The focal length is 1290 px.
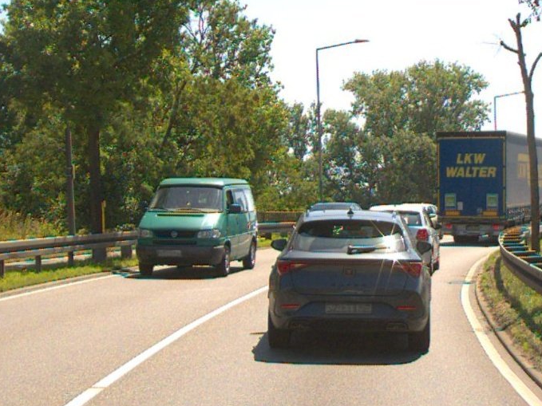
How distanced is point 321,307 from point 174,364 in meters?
1.52

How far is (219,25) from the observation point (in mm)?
54032

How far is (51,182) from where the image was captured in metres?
47.6

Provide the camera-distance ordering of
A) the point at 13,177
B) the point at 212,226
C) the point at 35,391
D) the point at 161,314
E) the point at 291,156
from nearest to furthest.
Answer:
the point at 35,391, the point at 161,314, the point at 212,226, the point at 13,177, the point at 291,156

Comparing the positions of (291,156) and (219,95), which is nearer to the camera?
(219,95)

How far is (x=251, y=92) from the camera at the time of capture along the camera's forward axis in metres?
51.9

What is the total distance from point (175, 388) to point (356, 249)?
102 inches

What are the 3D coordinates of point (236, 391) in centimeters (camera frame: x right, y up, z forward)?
(-28, -147, 1060)

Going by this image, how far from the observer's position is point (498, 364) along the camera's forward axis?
41.0ft

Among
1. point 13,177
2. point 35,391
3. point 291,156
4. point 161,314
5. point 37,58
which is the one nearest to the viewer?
point 35,391

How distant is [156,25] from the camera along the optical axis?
103 ft

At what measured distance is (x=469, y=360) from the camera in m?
12.8

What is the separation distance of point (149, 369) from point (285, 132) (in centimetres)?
4162

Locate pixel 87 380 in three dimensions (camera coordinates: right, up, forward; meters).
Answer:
(-1.59, -1.47, 11.22)

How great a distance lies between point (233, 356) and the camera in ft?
42.7

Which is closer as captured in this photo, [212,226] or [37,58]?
[212,226]

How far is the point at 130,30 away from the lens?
29752 millimetres

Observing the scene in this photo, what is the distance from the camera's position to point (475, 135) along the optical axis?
154 ft

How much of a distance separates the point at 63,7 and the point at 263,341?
15756 millimetres

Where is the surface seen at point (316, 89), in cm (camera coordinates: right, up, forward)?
(218, 513, 6131)

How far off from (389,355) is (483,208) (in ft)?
111

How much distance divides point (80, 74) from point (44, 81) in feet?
4.18

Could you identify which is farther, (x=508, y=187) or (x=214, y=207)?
(x=508, y=187)
